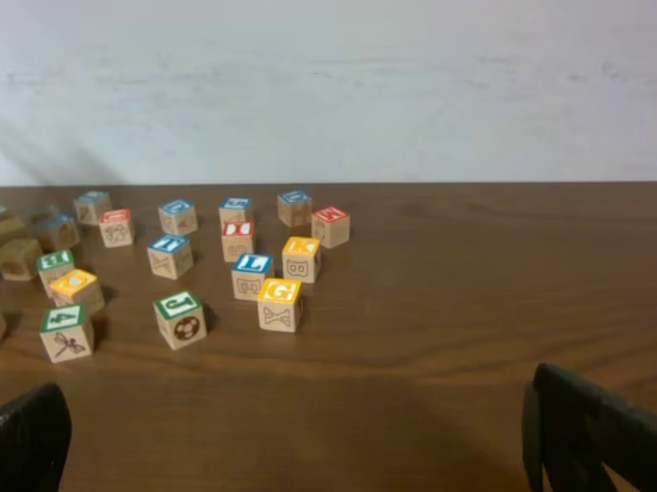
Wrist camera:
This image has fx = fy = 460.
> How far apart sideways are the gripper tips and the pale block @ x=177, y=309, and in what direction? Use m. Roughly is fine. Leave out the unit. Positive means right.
-0.08
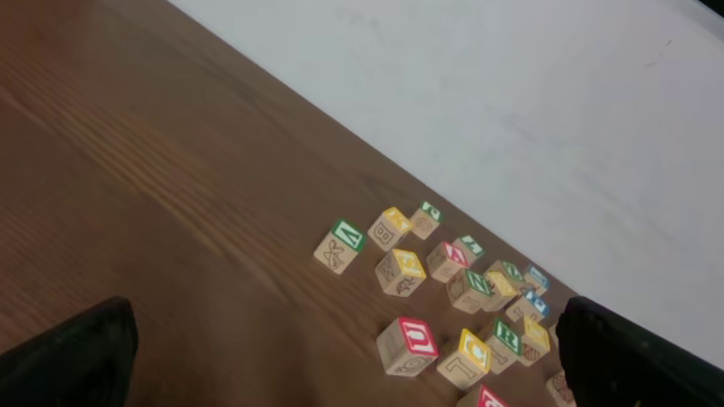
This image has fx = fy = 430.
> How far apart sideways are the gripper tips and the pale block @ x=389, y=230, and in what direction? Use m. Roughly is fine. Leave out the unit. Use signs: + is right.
+0.05
